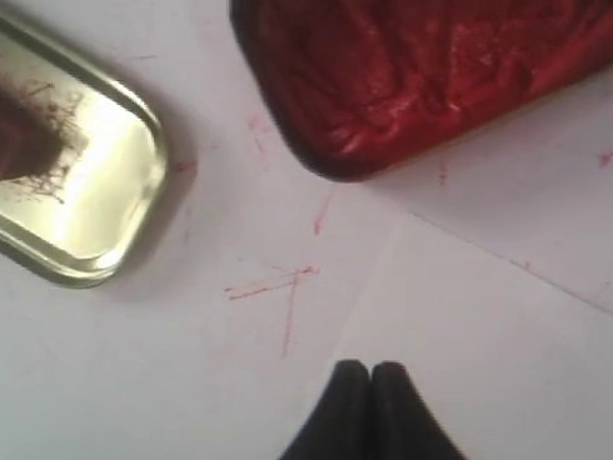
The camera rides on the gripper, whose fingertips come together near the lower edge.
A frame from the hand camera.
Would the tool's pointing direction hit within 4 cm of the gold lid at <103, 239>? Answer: no
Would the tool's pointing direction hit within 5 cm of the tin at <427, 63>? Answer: no
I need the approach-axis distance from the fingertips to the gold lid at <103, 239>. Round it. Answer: Looking down the gripper's axis, the fingertips are behind the gold lid at <103, 239> by 0.14 m.
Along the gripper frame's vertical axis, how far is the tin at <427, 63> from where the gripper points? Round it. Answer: The TCP, moving up or down in the gripper's frame to center on the tin at <427, 63>, needs to go 0.07 m up.
